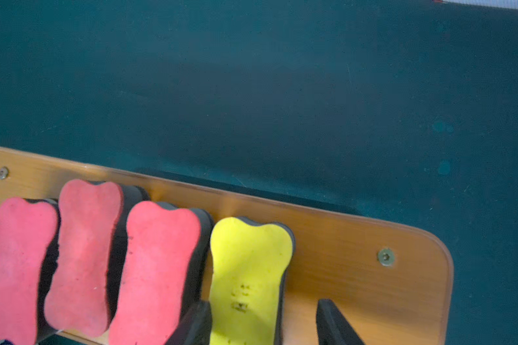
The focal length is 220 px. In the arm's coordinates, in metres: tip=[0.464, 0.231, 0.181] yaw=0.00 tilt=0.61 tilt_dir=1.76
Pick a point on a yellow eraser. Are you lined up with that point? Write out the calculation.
Yellow eraser: at (247, 271)
Going straight down, the gripper lands at: (267, 318)
Gap right in the image ~ -0.009 m
Gap up in the image ~ 0.018 m
Image right, in the arm's axes = (cos(yaw), sin(yaw)) = (cos(0.00), sin(0.00)) = (1.000, 0.000)
Image up, in the arm's axes = (-sin(yaw), cos(yaw)) = (0.000, 1.000)
Move = gap right * image right + gap up * image up = -0.009 * (1.000, 0.000) + 0.018 * (0.000, 1.000) = (-0.009, 0.018) m
Goal = tip + move = (0.464, 0.231) + (-0.009, 0.018) = (0.455, 0.249) m
Length of the move = sqrt((-0.009)**2 + 0.018**2) = 0.02012 m
Lined up (within 0.02 m)? 0.02012 >= 0.02, so no
